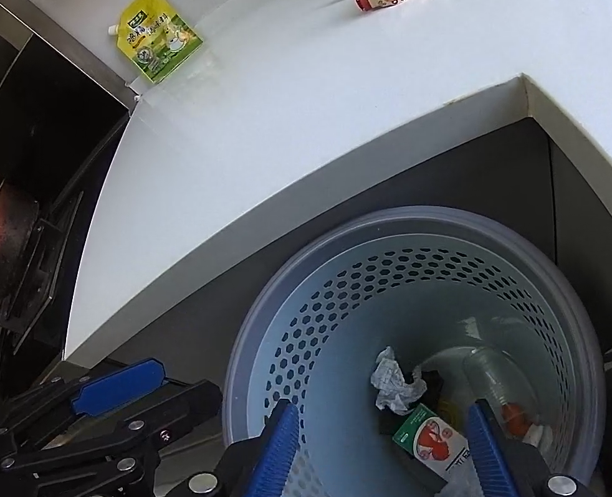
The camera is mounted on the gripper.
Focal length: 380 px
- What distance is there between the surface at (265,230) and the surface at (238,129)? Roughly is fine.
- Roughly 11 centimeters.
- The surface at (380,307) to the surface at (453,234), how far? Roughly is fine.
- About 13 centimeters apart.
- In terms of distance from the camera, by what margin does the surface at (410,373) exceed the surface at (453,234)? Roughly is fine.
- I'd say 19 centimeters.
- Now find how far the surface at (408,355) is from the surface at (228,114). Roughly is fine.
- About 34 centimeters, straight-line.
